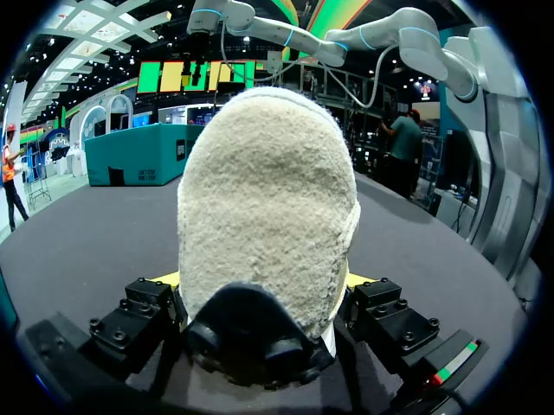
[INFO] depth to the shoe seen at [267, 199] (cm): 5.5
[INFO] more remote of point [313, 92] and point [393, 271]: point [313, 92]
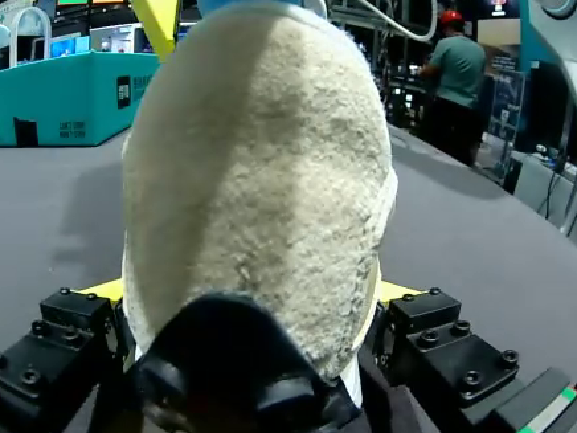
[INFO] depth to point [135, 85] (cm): 42.2
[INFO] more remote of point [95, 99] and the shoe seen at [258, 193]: point [95, 99]
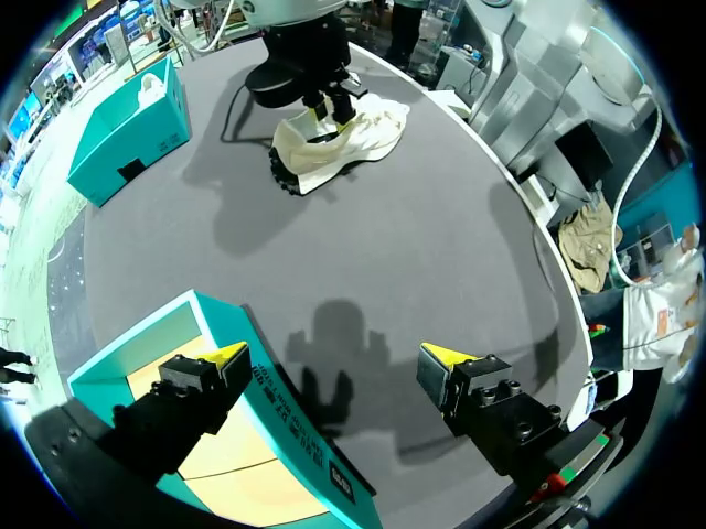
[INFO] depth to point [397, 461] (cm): 25.4
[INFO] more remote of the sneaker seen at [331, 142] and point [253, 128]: point [253, 128]
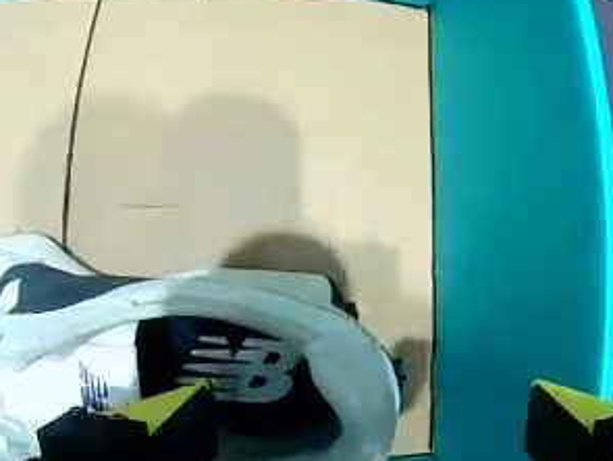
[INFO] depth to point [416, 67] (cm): 25.4
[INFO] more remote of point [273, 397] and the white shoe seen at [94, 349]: point [273, 397]
